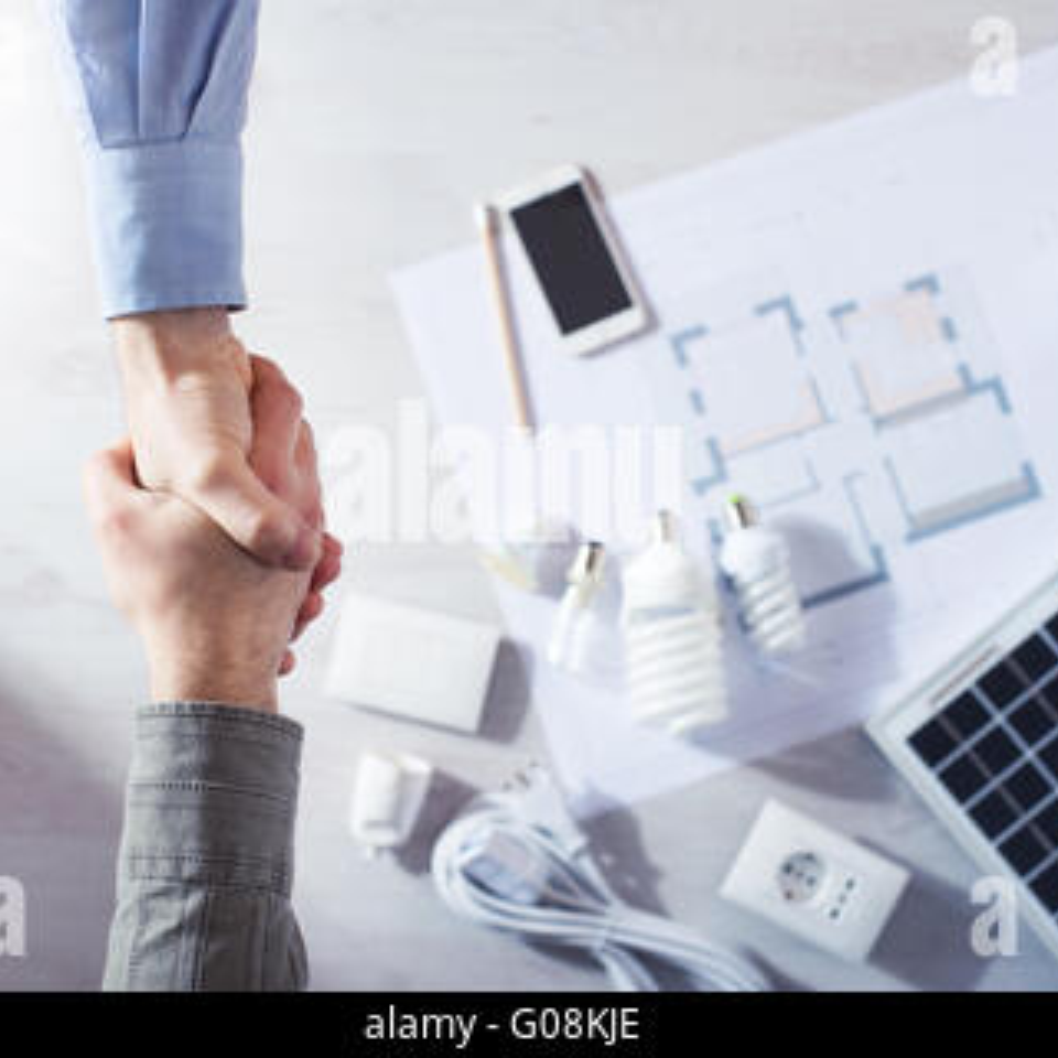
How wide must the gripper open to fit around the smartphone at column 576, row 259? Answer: About 6 cm
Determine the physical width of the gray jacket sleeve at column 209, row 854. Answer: About 9 cm
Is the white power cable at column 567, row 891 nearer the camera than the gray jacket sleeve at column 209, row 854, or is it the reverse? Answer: The gray jacket sleeve
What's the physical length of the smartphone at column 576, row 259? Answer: About 13 cm
